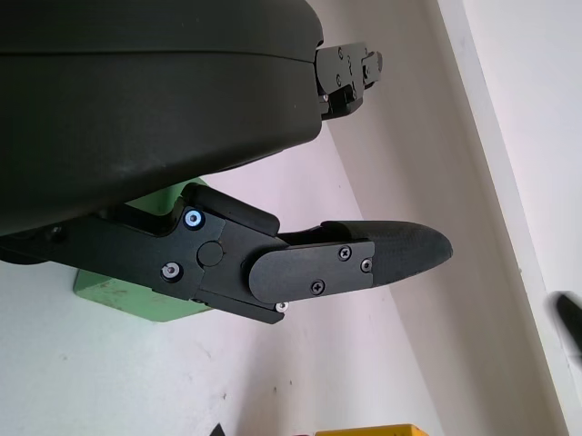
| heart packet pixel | Not in view. |
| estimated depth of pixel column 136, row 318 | 5.8 in. |
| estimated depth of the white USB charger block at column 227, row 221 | Not in frame. |
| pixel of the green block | column 136, row 299 |
